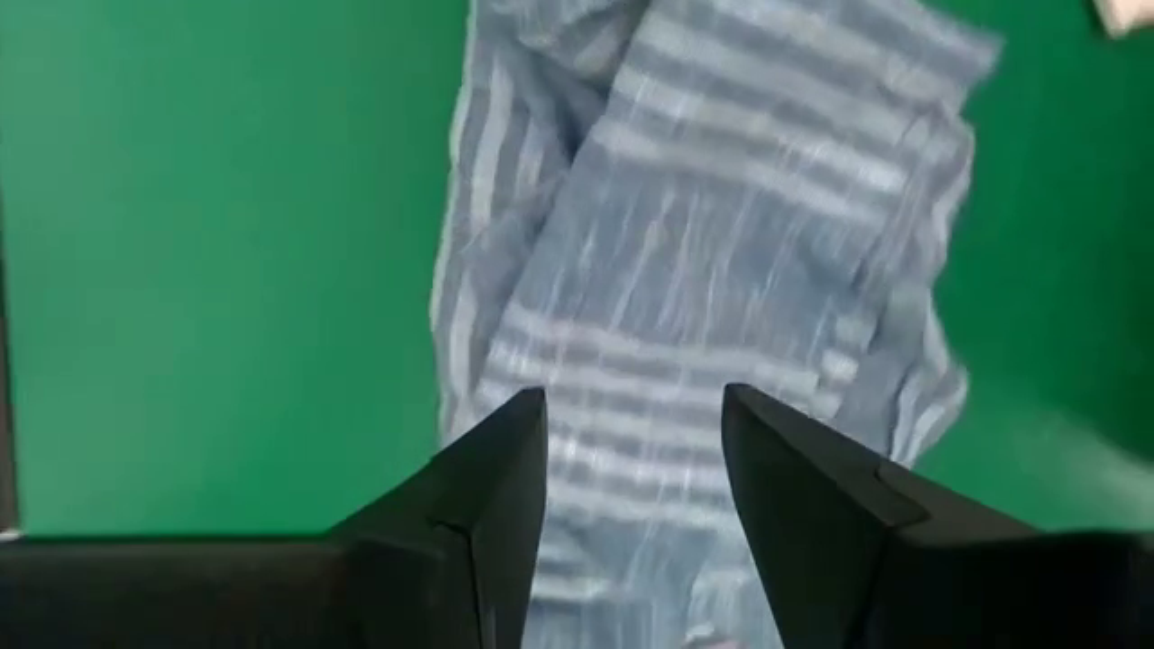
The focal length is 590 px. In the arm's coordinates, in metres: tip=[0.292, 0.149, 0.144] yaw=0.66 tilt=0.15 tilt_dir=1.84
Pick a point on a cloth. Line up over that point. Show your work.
Cloth: at (714, 145)
Going straight down, the gripper lands at: (589, 313)
Gap right in the image ≈ 0.043 m
Gap up in the image ≈ 0.059 m
Image right, in the arm's axes = (cos(yaw), sin(yaw)) = (cos(0.66), sin(0.66)) = (0.790, 0.613)
Image up, in the arm's axes = (-sin(yaw), cos(yaw)) = (-0.613, 0.790)
Move = gap right × image right + gap up × image up = 0.043 × (0.790, 0.613) + 0.059 × (-0.613, 0.790) = (-0.002, 0.073) m
Target = tip + move = (0.292, 0.149) + (-0.002, 0.073) = (0.290, 0.222) m
Length of the move = √((-0.002)² + 0.073²) = 0.073 m
Already lined up (within 0.02 m)? 0.073 ≥ 0.02, so no
